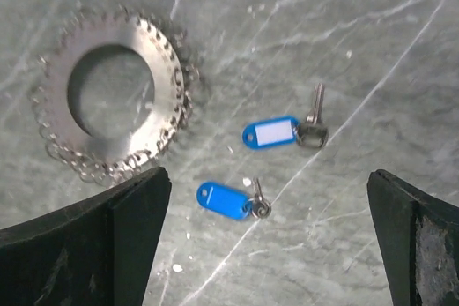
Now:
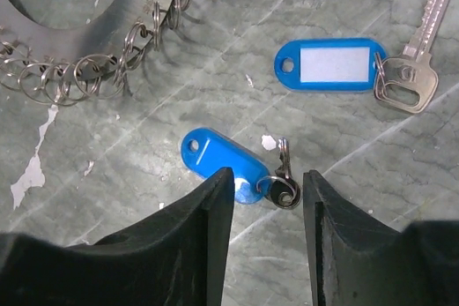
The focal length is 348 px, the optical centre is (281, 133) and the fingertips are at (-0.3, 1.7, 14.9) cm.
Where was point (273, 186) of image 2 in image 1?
[253, 206]
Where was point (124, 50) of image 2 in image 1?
[156, 145]
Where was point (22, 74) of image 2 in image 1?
[92, 171]
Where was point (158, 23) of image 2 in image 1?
[174, 127]
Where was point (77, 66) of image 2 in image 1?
[126, 160]
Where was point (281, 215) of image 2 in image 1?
[261, 223]
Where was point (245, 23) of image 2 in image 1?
[223, 119]
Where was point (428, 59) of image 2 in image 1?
[320, 121]
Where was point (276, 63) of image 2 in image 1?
[243, 137]
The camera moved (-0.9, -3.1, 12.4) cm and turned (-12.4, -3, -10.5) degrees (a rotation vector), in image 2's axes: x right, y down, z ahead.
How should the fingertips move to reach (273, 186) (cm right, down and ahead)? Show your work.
In image 1: (253, 206)
Lens distortion: small
Corrected for the turn = (253, 206) rotated by (12.4, 3, 10.5) degrees = (266, 125)
Shift in y = 125 − 186 = -61 px
Pixels from centre = 125 − 133 = -8 px
Depth = (focal length × move down − pixels from centre × move ahead) / shift = (348 × (-3.1) − (-8) × 12.4) / (-61) = (-1078.8 − (-99.2)) / (-61) = -979.6 / (-61) = 16.1 cm
Right of the camera = (x − centre x) × depth / focal length = (273 − 281) × 16.1 / 348 = -0.4 cm
Down from the camera = (y − centre y) × depth / focal length = (186 − 133) × 16.1 / 348 = 2.5 cm
Offset = (right, down, depth) − fingertips = (-0.4, 2.5, 16.1) − (-0.3, 1.7, 14.9) = (-0.1, 0.8, 1.2) cm
Between the fingers? maybe
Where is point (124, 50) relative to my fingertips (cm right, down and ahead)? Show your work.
In image 1: (156, 145)
Lens distortion: small
Corrected for the turn = (156, 145) rotated by (12.4, 3, 10.5) degrees = (180, 48)
Shift in x = 180 − 124 = 56 px
Pixels from centre = 180 − 281 = -101 px
Depth = (focal length × move right − pixels from centre × move ahead) / shift = (348 × (-0.9) − (-101) × 12.4) / 56 = (-313.2 − (-1252.4)) / 56 = 939.2 / 56 = 16.8 cm
Right of the camera = (x − centre x) × depth / focal length = (124 − 281) × 16.8 / 348 = -7.6 cm
Down from the camera = (y − centre y) × depth / focal length = (50 − 133) × 16.8 / 348 = -4.0 cm
Offset = (right, down, depth) − fingertips = (-7.6, -4.0, 16.8) − (-0.3, 1.7, 14.9) = (-7.3, -5.7, 1.9) cm
Between the fingers? no
